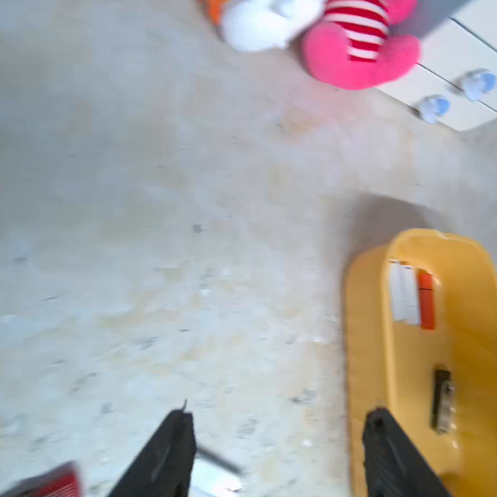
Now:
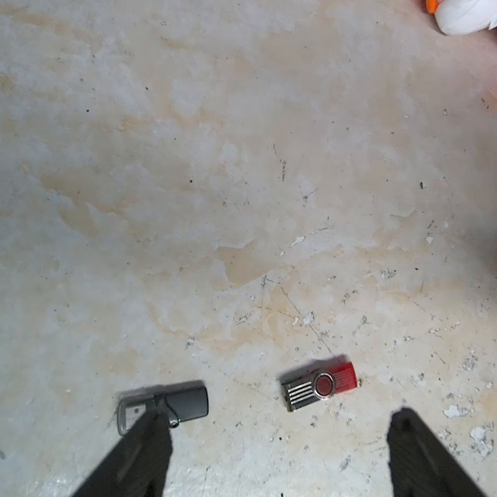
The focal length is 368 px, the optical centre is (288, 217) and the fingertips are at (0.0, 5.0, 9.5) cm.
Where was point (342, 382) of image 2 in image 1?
out of view
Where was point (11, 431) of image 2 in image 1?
out of view
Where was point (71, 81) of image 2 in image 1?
out of view
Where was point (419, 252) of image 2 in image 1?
[189, 309]
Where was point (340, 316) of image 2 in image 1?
[68, 411]
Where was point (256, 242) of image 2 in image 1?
out of view
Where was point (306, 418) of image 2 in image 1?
out of view
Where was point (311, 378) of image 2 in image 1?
out of view
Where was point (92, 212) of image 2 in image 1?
out of view
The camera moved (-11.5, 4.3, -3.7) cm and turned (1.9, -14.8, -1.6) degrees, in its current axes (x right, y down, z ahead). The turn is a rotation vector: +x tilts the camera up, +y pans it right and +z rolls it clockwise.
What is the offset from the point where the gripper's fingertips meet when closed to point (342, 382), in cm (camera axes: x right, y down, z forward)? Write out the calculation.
In image 1: out of view, so can't triangulate
Depth: about 26.3 cm
Right of the camera: about 3.9 cm
Down from the camera: about 11.1 cm
From the fingertips = (right, down, depth) - fingertips = (3.9, 11.1, 26.3) - (0.0, 5.0, 9.5) = (3.9, 6.1, 16.8) cm
Between the fingers? no
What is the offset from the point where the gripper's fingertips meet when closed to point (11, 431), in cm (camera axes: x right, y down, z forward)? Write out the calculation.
In image 1: out of view, so can't triangulate
Depth: about 20.9 cm
Right of the camera: about -15.7 cm
Down from the camera: about 11.4 cm
From the fingertips = (right, down, depth) - fingertips = (-15.7, 11.4, 20.9) - (0.0, 5.0, 9.5) = (-15.7, 6.4, 11.4) cm
Between the fingers? no
